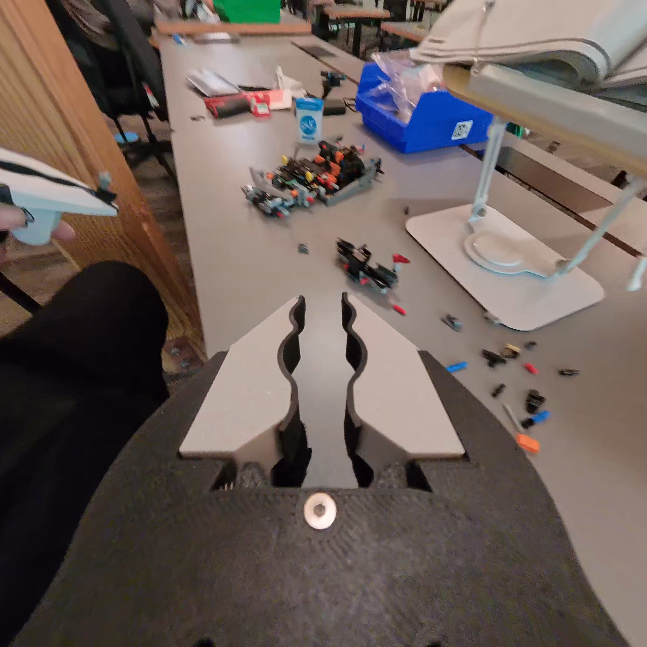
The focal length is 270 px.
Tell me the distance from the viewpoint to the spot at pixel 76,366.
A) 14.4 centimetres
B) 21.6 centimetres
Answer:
B
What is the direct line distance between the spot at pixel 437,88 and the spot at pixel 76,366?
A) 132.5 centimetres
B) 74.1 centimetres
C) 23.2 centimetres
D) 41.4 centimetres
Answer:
B
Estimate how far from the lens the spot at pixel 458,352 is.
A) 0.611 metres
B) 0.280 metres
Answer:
B
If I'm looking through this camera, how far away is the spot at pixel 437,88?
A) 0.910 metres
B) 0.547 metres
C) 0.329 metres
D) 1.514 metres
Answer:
B
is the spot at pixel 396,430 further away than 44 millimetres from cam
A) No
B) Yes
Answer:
B
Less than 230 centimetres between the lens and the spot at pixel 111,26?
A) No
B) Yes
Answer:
B
